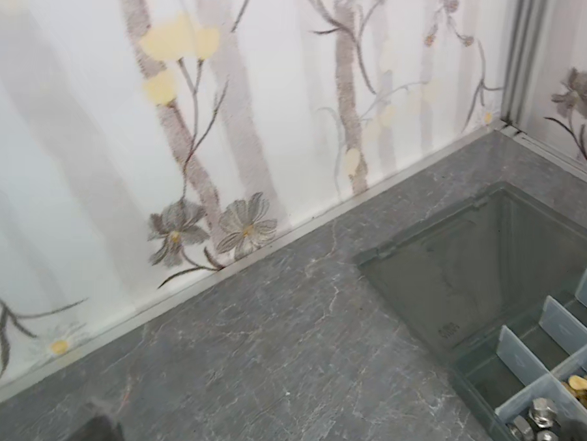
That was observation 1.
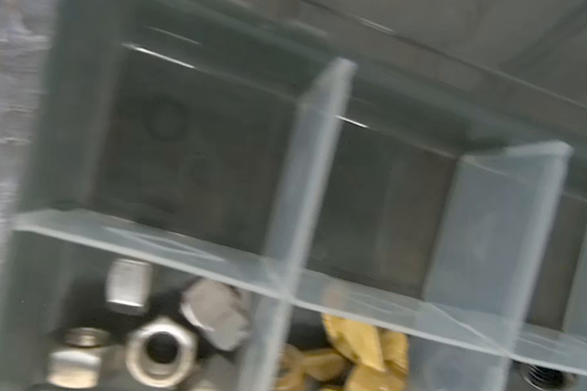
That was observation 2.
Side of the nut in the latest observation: left.
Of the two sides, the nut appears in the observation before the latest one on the right.
